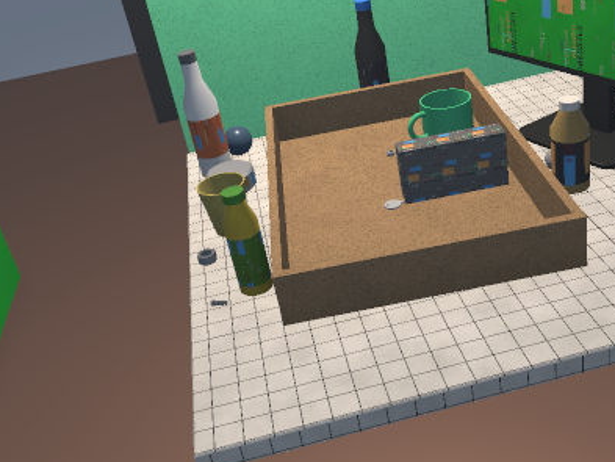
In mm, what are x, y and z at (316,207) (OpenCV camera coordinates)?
(16, -38, 1246)

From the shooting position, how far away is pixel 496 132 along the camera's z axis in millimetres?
1150

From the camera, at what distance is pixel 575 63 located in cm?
125.5

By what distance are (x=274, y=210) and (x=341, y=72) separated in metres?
0.662

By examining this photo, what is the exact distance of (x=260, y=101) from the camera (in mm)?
1682

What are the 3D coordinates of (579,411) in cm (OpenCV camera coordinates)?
(68.3, 45.1, 191.0)

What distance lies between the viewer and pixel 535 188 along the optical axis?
110.4 centimetres

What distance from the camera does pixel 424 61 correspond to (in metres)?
1.692

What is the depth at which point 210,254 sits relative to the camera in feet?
3.812

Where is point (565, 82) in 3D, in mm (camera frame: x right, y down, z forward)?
(518, -298, 1512)

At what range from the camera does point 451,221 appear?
1132 millimetres

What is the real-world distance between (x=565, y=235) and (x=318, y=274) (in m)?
0.316

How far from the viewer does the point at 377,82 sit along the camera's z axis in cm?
148.0

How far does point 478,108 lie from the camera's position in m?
1.390

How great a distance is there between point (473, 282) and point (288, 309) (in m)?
0.239
